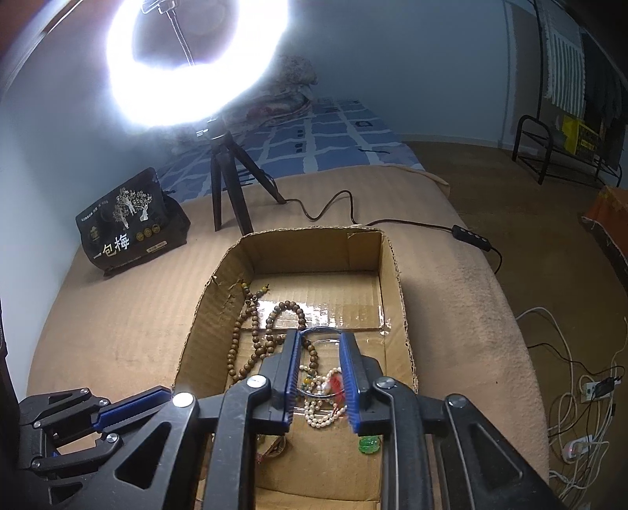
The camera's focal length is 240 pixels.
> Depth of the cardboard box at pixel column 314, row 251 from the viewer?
27.2 cm.
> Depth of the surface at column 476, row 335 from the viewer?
21.1 cm.
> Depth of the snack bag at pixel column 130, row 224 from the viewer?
34.3 cm.
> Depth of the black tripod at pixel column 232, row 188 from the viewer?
30.5 cm.
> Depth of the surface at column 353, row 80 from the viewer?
112.8 cm.
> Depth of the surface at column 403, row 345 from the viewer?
16.6 cm.
